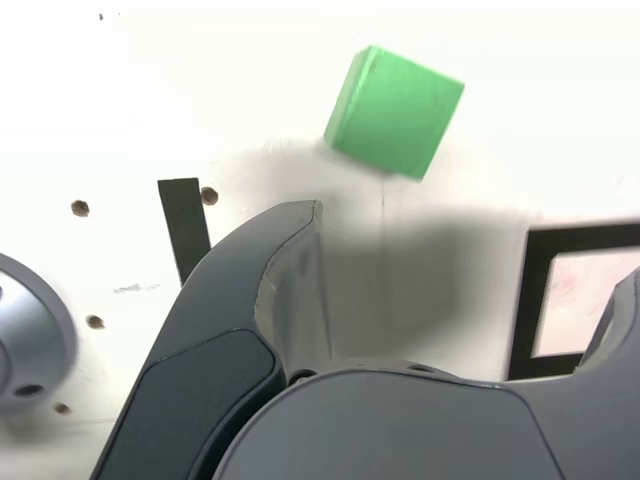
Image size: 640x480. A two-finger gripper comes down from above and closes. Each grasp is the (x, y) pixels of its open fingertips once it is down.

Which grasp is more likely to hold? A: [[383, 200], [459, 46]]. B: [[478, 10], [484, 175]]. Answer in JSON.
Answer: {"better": "A", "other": "misses"}

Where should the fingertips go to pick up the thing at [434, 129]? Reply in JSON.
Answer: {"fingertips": [[316, 64], [440, 155]]}

